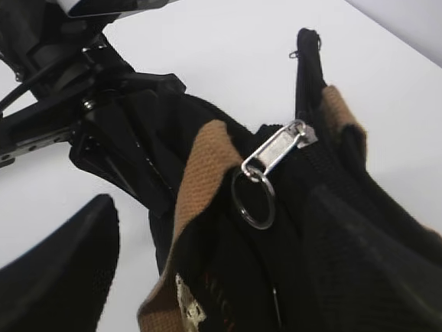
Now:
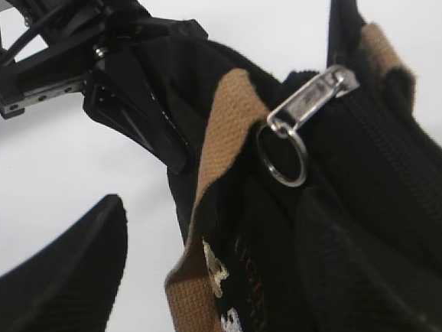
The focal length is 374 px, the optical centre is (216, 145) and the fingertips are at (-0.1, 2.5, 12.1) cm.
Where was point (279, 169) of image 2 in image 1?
[250, 212]
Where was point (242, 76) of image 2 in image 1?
[221, 127]
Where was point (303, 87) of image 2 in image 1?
[272, 138]
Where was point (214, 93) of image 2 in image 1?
[194, 139]
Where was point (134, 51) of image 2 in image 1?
[120, 103]
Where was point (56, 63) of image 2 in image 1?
[47, 115]
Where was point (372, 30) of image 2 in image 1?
[331, 92]
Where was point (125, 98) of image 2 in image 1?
[112, 146]
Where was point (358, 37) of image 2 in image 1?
[319, 96]
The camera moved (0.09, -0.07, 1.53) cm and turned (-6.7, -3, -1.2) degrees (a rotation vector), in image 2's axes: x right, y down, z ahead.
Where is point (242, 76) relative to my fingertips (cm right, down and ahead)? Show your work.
In image 1: (221, 127)
Lens distortion: small
With the camera's turn undone = (221, 127) rotated by (6.7, 3, 1.2) degrees = (242, 83)
Shift in y = 83 - 76 = 7 px, too small to triangulate
Depth by eye ~ 13.0 cm
Right of the camera = (x - centre x) * depth / focal length = (242 - 216) * 13.0 / 374 = 0.9 cm
Down from the camera = (y - centre y) * depth / focal length = (76 - 145) * 13.0 / 374 = -2.4 cm
From the fingertips = (right, down, depth) - fingertips = (0.9, -2.4, 13.0) - (-0.1, 2.5, 12.1) = (1.0, -4.9, 0.9) cm
Between the fingers? no
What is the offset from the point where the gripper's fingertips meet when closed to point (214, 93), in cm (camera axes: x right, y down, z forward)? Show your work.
In image 1: (194, 139)
Lens distortion: small
With the camera's turn undone = (194, 139) rotated by (6.7, 3, 1.2) degrees = (214, 95)
Shift in y = 95 - 93 = 2 px, too small to triangulate
Depth by eye ~ 14.6 cm
Right of the camera = (x - centre x) * depth / focal length = (214 - 216) * 14.6 / 374 = -0.1 cm
Down from the camera = (y - centre y) * depth / focal length = (93 - 145) * 14.6 / 374 = -2.0 cm
From the fingertips = (right, down, depth) - fingertips = (-0.1, -2.0, 14.6) - (-0.1, 2.5, 12.1) = (0.0, -4.5, 2.5) cm
Between the fingers? no
